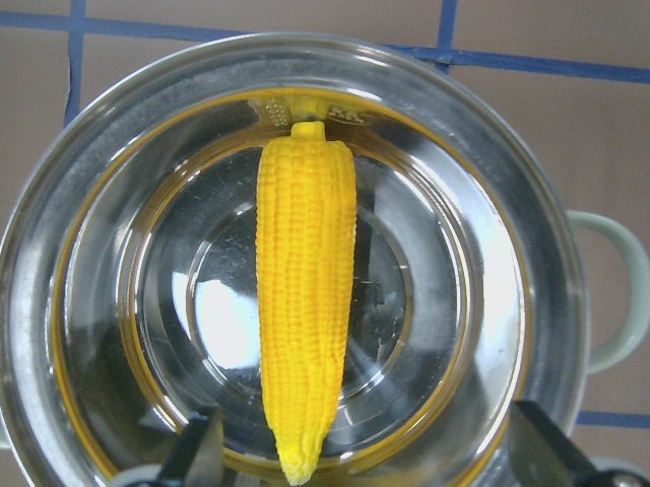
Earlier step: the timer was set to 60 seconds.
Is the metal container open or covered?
Open, with no lid on
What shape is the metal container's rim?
Round
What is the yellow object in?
The yellow corn is in a shiny metal pot or bowl.
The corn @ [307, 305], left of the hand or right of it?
Left.
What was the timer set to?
The timer was set to 60 seconds.
